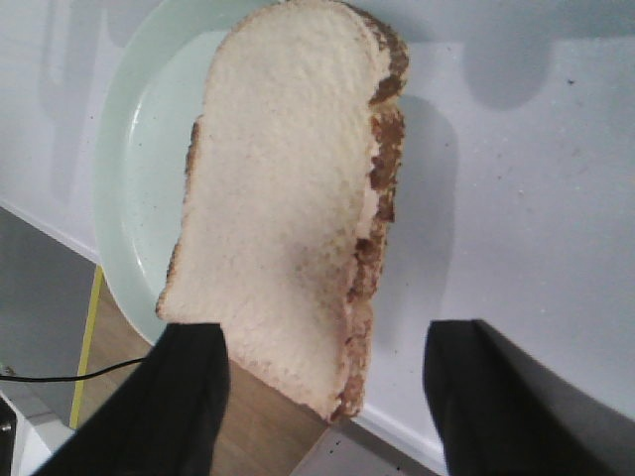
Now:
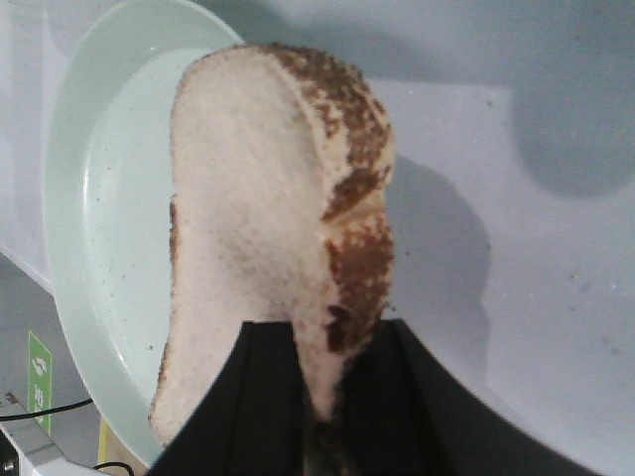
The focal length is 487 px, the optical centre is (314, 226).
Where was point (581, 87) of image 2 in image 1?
[504, 38]
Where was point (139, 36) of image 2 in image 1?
[197, 11]
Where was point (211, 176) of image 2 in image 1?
[252, 94]
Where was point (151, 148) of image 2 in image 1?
[193, 100]
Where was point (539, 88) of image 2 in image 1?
[479, 40]
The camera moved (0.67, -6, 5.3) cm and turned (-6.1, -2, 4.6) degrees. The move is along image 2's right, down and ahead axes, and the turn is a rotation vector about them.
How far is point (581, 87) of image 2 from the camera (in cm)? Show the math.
Match in image 1: (504, 38)
Lens distortion: small
With the camera's turn undone = (504, 38) rotated by (6.1, 2, -4.6) degrees = (515, -44)
Disparity in y = -44 − 87 = -131 px
Pixels from centre = -44 − 226 = -270 px
Depth = (focal length × move down − pixels from centre × move ahead) ÷ disparity = (487 × (-6) − (-270) × 5.3) ÷ (-131) = (-2922 − (-1431)) ÷ (-131) = -1491 ÷ (-131) = 11.4 cm
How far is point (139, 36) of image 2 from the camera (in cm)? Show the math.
Match in image 1: (197, 11)
Lens distortion: small
With the camera's turn undone = (197, 11) rotated by (6.1, 2, -4.6) degrees = (189, -42)
Disparity in y = -42 − 36 = -78 px
Pixels from centre = -42 − 226 = -268 px
Depth = (focal length × move down − pixels from centre × move ahead) ÷ disparity = (487 × (-6) − (-268) × 5.3) ÷ (-78) = (-2922 − (-1420.4)) ÷ (-78) = -1501.6 ÷ (-78) = 19.3 cm
